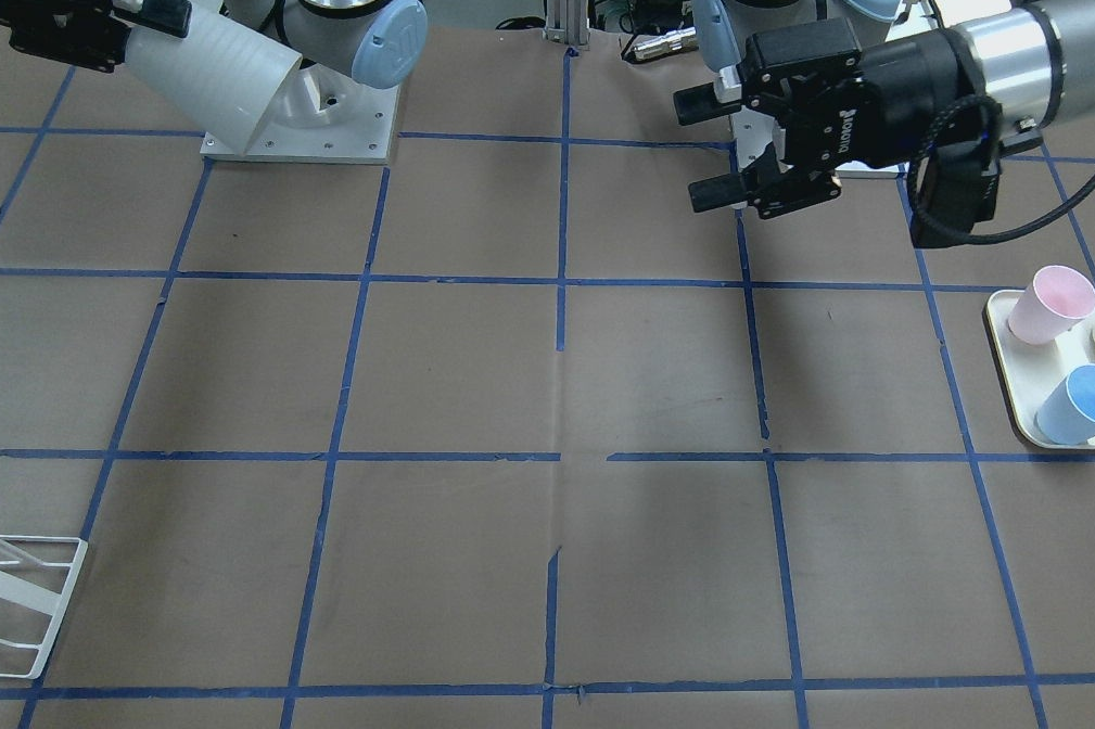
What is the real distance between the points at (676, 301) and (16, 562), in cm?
75.5
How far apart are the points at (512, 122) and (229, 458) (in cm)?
59.2
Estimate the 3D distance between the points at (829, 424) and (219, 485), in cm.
68.9
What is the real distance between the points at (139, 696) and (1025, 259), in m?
1.136
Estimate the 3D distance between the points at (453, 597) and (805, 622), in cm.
36.1
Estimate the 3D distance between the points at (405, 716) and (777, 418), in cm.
50.2
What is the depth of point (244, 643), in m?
0.741
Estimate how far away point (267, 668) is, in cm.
72.8
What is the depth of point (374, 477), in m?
0.831
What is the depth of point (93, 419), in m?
0.845
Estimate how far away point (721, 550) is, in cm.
80.6
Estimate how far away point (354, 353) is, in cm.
90.6
